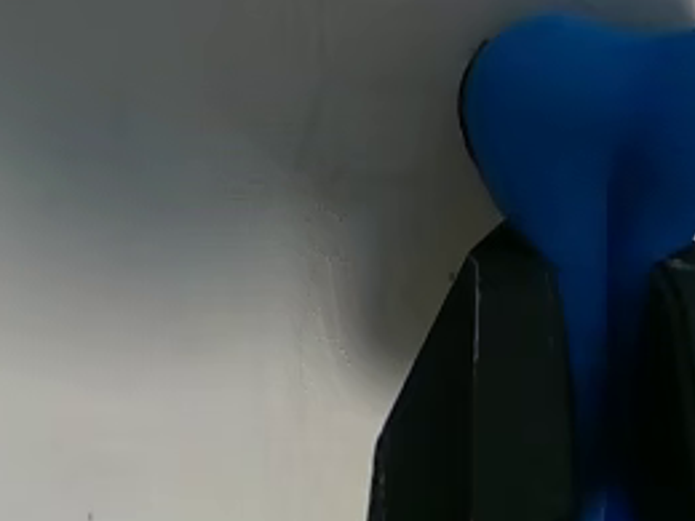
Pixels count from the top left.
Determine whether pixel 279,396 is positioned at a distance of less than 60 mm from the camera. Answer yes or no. no
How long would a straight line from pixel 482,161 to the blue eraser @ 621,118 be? 15 mm
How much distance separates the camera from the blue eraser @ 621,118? 103 mm
